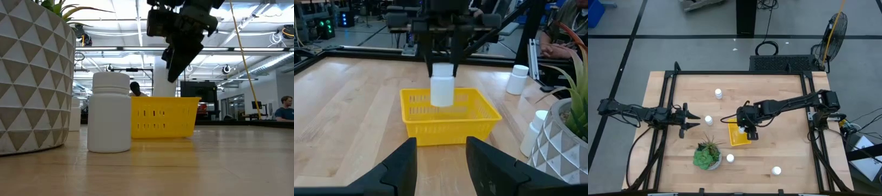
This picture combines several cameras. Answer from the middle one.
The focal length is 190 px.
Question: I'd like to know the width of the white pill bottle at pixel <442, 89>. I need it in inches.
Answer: About 1.6 inches

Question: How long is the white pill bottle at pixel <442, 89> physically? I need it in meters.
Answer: About 0.074 meters

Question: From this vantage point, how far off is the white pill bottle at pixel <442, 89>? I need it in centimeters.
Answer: About 32.4 centimeters

